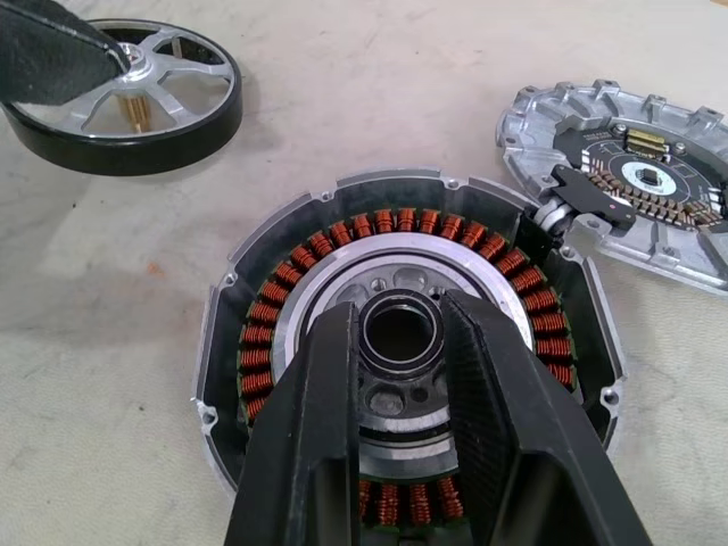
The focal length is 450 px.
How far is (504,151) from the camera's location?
0.120m

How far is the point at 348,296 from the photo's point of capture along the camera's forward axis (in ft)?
0.358

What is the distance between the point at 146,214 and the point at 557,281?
0.125 meters

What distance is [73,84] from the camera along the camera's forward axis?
0.423ft

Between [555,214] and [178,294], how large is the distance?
103mm

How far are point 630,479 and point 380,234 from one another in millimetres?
79

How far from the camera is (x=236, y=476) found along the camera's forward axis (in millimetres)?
84

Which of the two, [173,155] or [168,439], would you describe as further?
[173,155]

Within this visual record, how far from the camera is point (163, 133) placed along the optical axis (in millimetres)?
138

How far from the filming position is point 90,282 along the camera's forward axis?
131 mm

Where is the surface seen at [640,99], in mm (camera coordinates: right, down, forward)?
(101, -62, 156)

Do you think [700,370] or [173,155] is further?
[173,155]

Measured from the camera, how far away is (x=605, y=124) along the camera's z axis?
150 mm

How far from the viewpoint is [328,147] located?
156 mm

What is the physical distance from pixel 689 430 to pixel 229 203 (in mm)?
138

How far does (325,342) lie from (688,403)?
0.289 ft

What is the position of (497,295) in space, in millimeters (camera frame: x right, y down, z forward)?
(33, 5, 104)

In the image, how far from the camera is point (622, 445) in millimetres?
99

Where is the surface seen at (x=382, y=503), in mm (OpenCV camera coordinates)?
(5, 44, 84)

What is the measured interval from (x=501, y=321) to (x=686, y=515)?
0.061 meters

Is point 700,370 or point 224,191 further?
point 224,191
